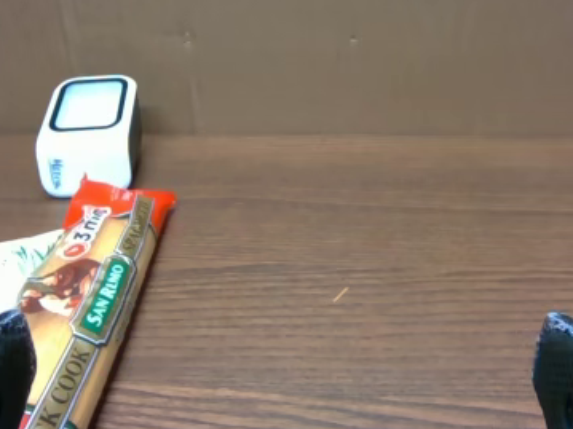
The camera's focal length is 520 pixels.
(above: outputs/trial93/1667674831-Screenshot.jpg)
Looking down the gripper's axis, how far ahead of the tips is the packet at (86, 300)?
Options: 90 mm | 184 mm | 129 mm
184 mm
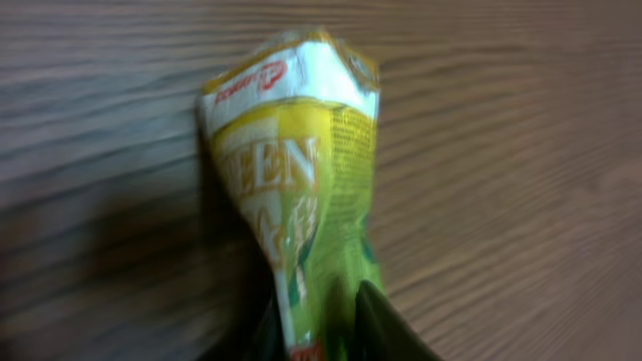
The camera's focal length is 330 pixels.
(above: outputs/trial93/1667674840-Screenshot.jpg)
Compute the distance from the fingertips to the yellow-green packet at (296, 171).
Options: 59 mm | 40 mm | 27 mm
40 mm
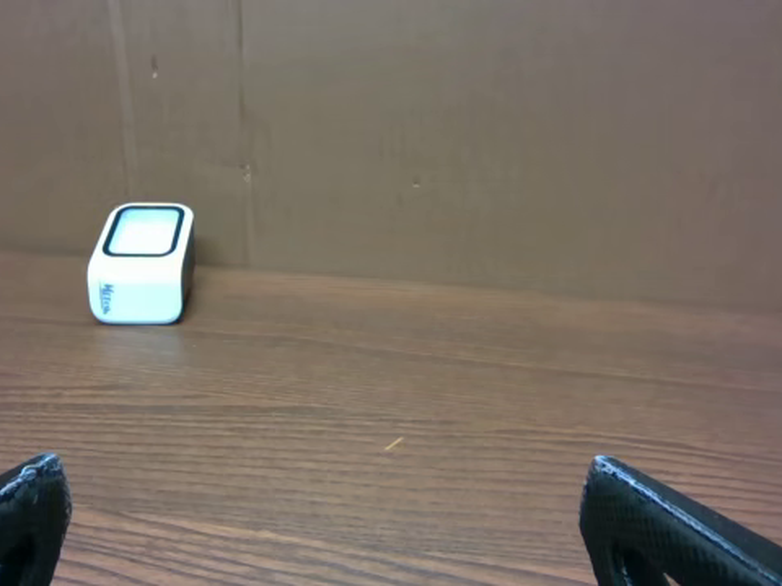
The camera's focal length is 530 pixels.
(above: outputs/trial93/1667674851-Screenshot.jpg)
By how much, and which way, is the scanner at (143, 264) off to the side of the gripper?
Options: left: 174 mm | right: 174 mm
left: 174 mm
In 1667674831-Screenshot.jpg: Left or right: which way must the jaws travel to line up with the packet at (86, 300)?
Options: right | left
left
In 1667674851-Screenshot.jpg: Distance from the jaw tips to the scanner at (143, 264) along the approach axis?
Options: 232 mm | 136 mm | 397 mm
397 mm
